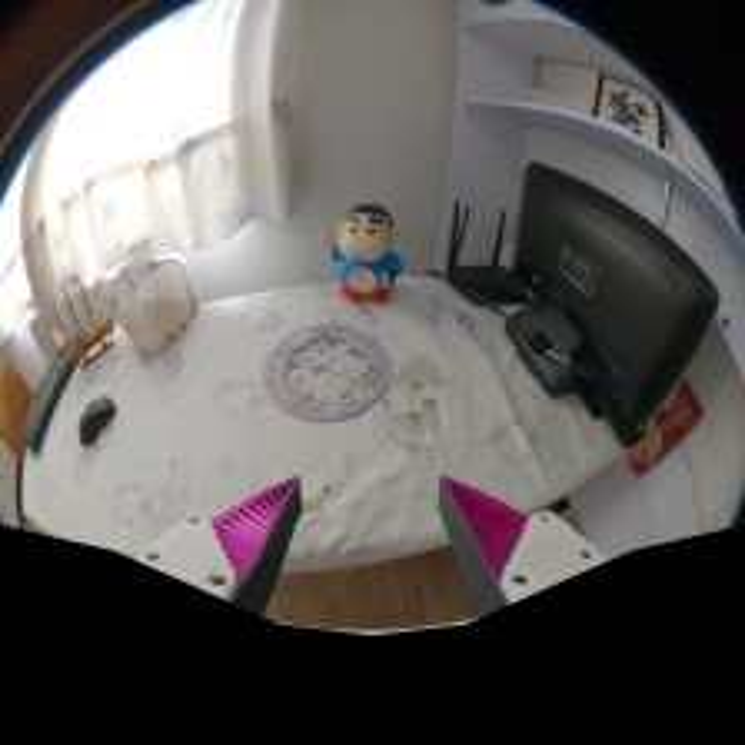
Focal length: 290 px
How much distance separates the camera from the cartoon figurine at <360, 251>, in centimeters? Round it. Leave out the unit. 53
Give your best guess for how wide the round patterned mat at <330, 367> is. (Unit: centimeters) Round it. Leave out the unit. 23
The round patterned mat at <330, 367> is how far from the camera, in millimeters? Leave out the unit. 512
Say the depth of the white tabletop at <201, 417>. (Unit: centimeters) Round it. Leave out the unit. 42
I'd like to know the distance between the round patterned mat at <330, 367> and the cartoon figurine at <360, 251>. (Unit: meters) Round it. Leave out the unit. 0.23
